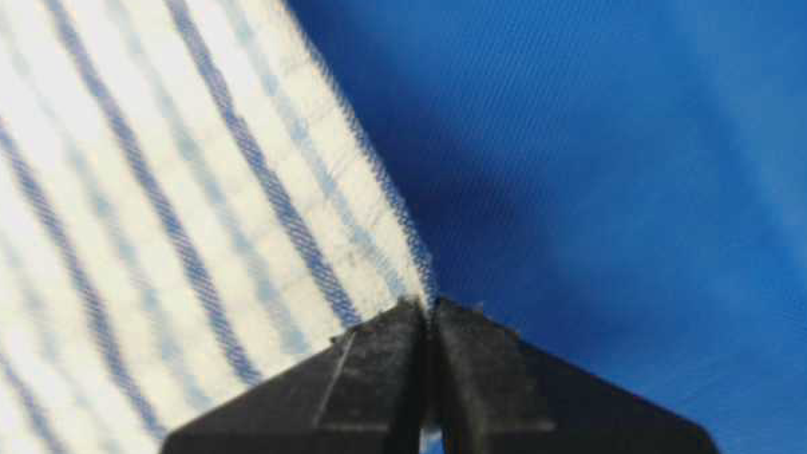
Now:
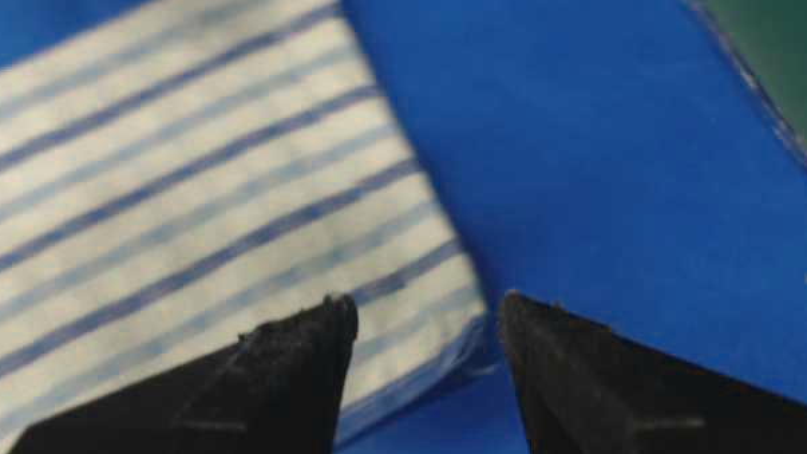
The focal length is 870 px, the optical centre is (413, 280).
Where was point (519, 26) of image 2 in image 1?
out of view
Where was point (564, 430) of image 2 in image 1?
on the gripper
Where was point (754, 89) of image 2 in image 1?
out of view
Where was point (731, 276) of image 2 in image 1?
out of view
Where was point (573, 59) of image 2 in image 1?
out of view
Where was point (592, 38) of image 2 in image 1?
out of view
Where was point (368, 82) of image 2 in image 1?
out of view
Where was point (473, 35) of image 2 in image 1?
out of view
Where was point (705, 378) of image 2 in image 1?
on the gripper
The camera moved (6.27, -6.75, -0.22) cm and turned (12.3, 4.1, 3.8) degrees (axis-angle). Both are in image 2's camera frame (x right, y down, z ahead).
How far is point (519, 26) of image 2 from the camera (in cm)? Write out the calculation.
Match in image 1: out of view, so can't triangulate
Depth ≈ 27.7 cm
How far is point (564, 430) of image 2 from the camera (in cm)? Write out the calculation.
Match in image 1: it moves with the camera, so can't triangulate
Depth ≈ 12.5 cm
